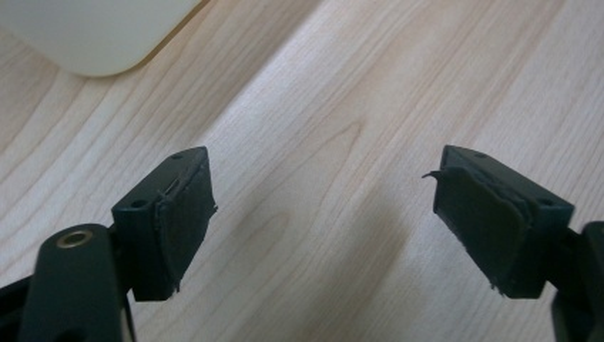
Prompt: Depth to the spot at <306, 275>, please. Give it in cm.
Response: 11.2

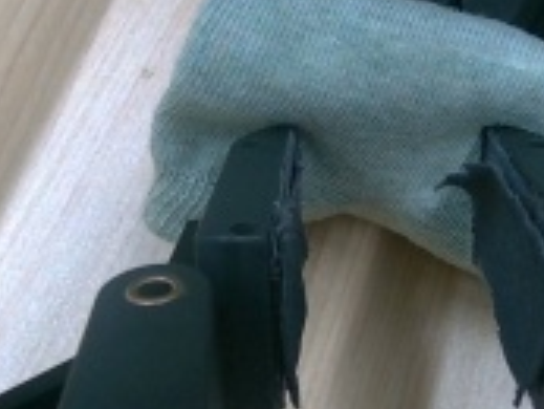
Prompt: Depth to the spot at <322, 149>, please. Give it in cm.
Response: 9.9

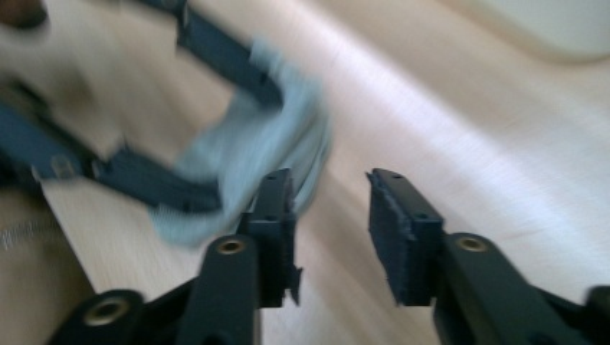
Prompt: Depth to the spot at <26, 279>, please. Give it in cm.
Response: 17.2

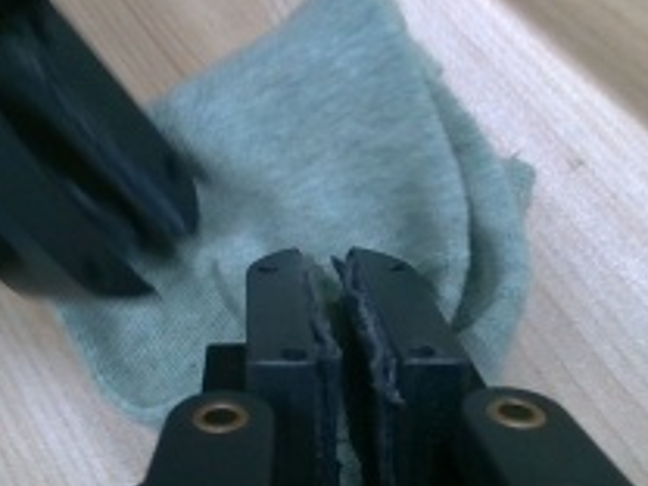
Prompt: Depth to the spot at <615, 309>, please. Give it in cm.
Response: 12.6

